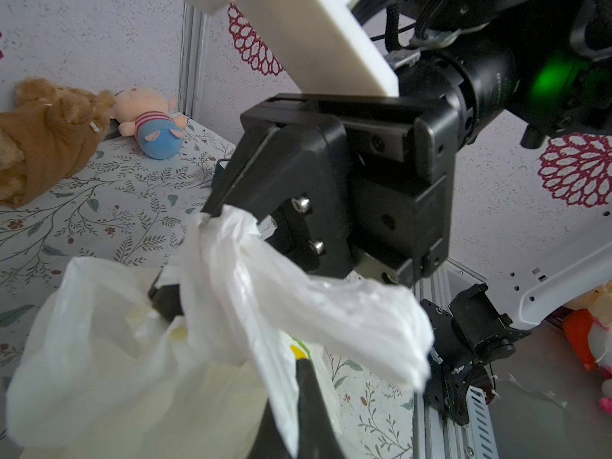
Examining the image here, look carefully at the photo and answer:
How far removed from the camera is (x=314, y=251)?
0.356ft

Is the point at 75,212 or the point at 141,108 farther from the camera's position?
the point at 141,108

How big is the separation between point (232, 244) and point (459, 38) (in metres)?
0.129

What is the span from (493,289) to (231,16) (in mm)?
746

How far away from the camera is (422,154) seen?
3.20 inches

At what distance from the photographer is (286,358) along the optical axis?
0.239ft

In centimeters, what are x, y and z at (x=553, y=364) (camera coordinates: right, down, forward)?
(52.0, 26.5, 55.4)

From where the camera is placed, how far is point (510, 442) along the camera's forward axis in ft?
1.295

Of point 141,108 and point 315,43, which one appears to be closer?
point 315,43

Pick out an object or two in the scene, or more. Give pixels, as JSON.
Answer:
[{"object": "plastic bag", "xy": [102, 358]}]

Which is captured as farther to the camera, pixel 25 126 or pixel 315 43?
pixel 25 126

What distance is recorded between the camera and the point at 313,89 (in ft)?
0.351

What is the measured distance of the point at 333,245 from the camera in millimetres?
110

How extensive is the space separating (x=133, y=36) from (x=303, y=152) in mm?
651

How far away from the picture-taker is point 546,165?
0.563m

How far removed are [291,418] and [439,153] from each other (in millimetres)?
83

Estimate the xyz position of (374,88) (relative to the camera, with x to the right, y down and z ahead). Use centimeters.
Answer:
(2.4, -4.6, 8.9)

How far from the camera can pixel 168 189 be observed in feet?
1.582
